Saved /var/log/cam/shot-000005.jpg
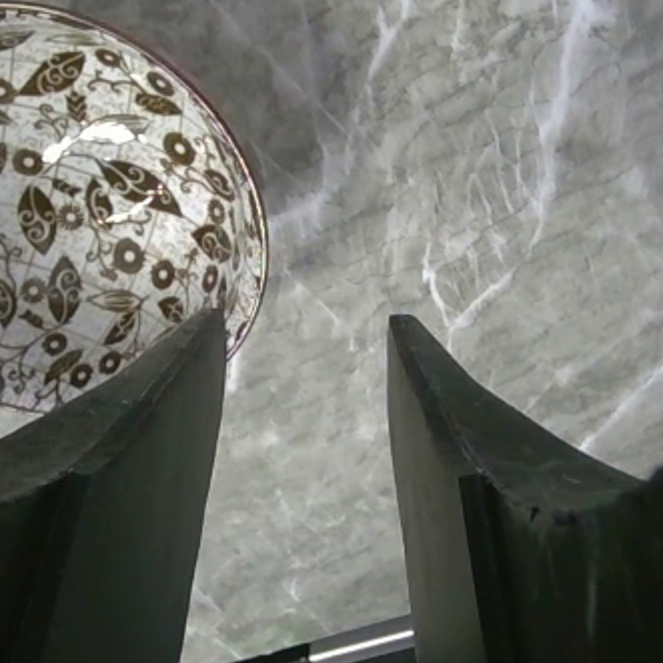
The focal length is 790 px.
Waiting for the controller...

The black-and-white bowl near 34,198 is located 133 mm from the end effector's fingertips.
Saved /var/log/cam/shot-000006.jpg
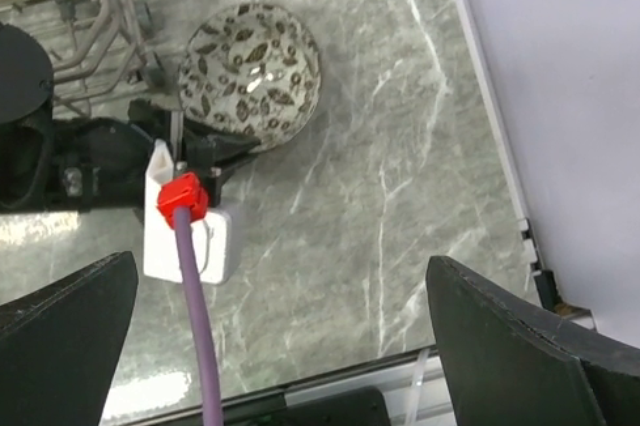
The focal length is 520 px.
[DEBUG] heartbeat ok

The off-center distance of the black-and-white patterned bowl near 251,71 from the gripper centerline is 35 mm left.
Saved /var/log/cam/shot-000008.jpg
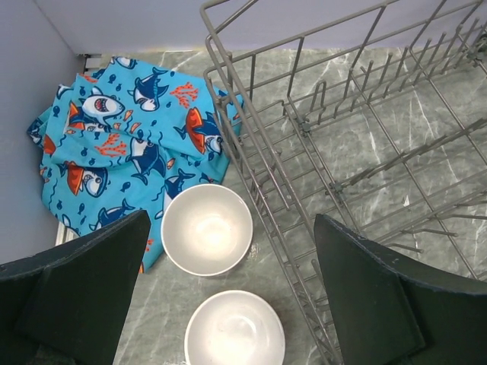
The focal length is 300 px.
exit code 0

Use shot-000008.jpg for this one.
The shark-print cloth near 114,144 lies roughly 349 mm from the fingertips.
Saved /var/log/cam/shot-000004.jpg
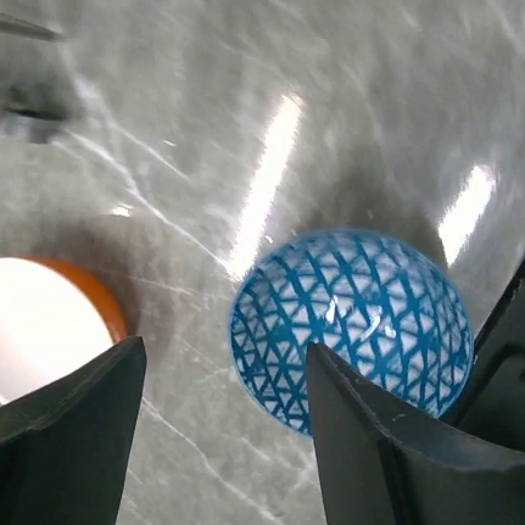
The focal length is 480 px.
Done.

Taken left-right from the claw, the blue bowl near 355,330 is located 71 mm right.
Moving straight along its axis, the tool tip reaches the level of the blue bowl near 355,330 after 82 mm.
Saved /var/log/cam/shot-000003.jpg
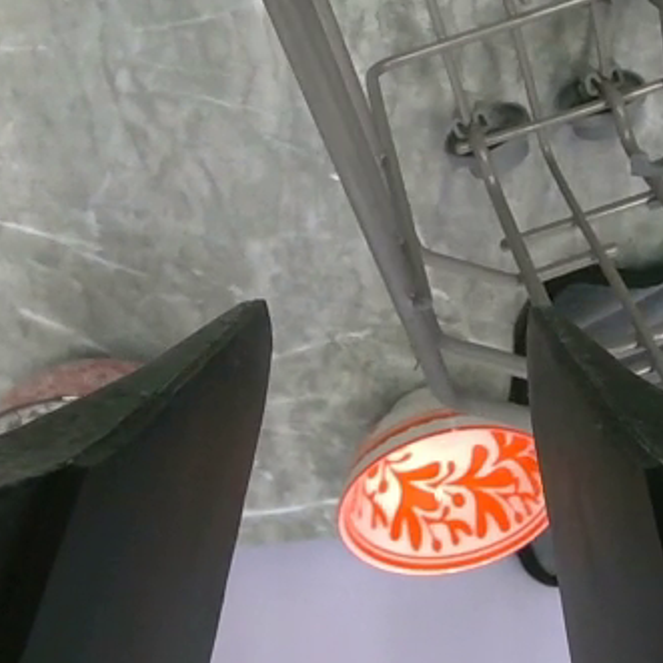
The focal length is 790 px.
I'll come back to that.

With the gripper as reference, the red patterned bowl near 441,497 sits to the right.
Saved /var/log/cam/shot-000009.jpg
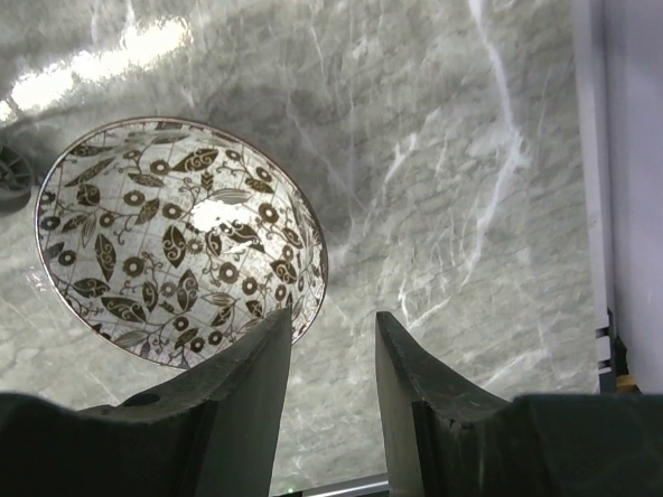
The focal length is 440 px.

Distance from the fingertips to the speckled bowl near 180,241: 114 mm.
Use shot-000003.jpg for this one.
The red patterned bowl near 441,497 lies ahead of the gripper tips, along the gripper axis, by 78 mm.
